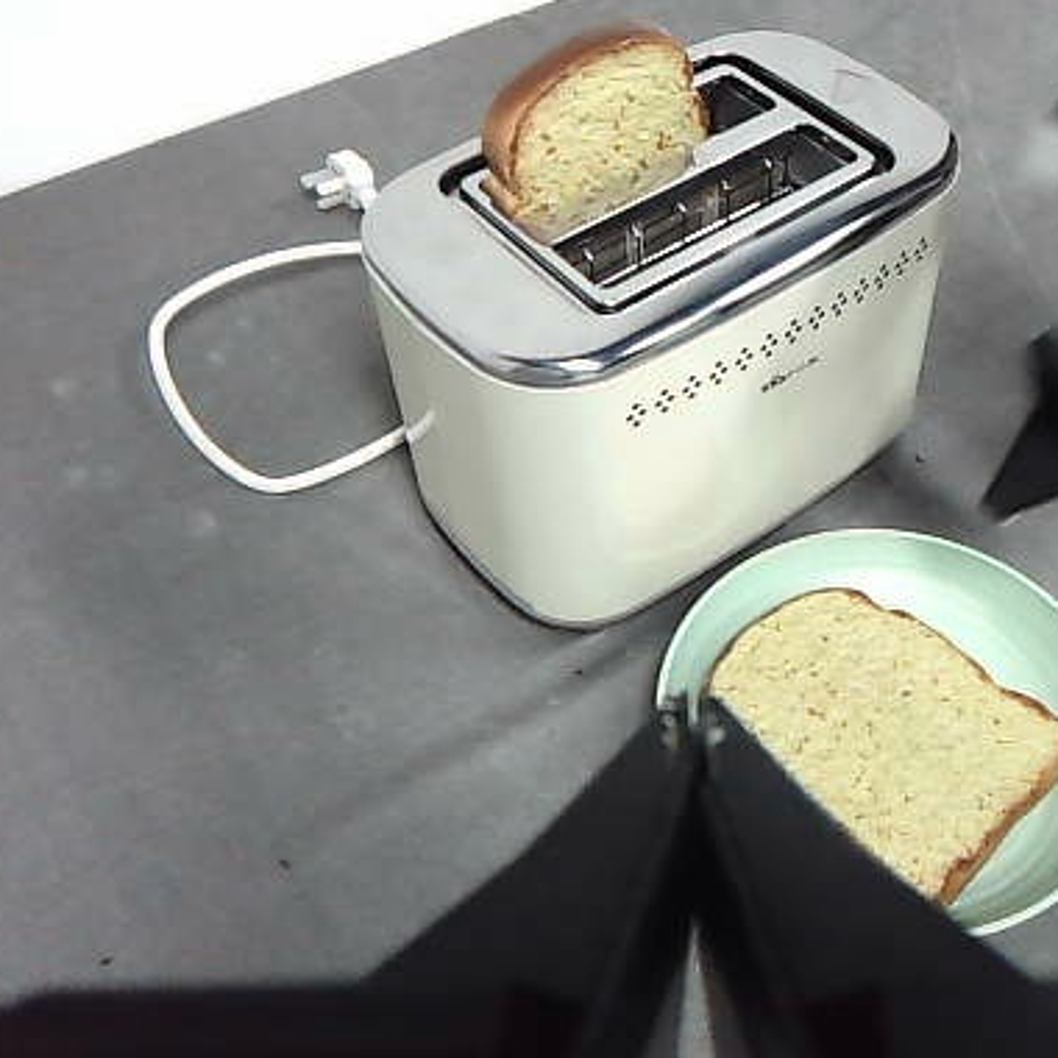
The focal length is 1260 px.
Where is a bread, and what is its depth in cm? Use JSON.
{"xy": [928, 758], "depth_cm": 52.2}
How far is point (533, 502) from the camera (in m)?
0.516
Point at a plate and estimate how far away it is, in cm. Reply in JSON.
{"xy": [953, 586], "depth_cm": 58.2}
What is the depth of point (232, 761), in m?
0.554
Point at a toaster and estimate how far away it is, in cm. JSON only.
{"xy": [630, 391], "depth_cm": 47.3}
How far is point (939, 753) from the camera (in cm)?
52.4
